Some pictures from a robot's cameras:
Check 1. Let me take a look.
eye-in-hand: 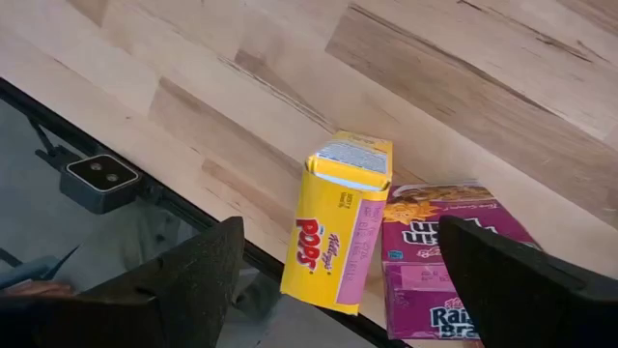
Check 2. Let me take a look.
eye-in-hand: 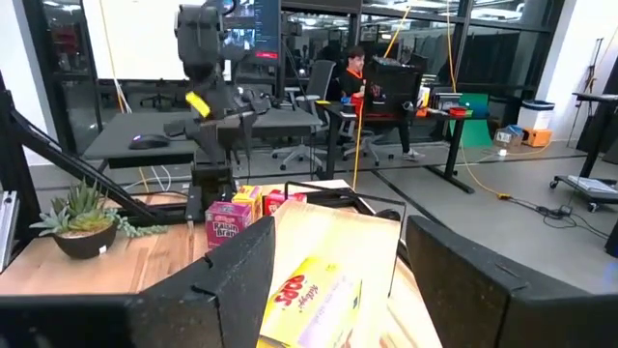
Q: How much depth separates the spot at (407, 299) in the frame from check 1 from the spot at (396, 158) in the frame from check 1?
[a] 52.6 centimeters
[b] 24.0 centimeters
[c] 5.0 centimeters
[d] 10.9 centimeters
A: [d]
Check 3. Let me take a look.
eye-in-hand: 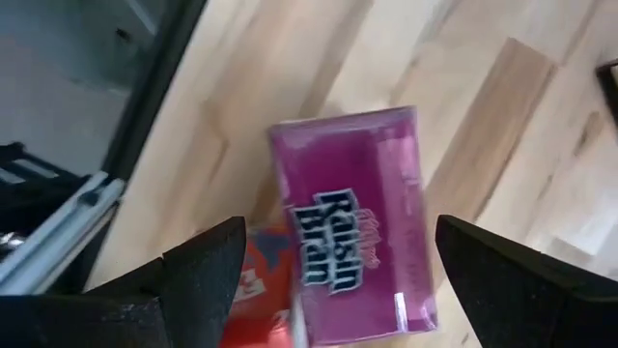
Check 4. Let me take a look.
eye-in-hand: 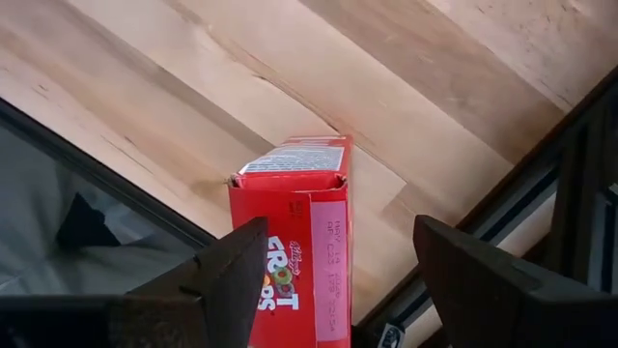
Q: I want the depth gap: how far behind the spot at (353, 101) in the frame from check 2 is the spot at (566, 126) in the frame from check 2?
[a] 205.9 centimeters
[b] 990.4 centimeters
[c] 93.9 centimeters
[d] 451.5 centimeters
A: [a]
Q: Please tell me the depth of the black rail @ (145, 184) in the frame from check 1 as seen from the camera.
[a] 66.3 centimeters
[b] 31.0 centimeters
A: [b]
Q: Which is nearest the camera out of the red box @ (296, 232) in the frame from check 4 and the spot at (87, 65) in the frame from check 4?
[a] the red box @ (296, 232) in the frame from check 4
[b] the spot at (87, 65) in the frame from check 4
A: [a]
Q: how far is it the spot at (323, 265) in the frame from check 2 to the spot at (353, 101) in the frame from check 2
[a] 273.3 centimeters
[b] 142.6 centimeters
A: [a]
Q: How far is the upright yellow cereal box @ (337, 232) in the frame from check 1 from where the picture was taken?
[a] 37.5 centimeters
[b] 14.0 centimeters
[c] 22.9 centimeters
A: [b]
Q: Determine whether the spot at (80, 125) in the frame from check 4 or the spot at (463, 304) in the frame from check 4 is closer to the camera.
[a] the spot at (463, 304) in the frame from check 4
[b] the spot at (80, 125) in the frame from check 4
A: [a]
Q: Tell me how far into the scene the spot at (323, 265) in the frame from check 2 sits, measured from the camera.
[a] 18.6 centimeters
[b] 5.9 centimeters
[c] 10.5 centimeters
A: [a]
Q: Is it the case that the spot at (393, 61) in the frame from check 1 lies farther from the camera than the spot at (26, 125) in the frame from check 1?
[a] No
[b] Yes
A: [a]
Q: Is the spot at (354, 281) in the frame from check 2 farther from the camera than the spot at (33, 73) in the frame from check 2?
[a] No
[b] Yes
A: [a]
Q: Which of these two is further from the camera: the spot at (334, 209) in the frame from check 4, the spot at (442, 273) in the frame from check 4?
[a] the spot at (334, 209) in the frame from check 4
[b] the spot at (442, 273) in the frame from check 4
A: [a]
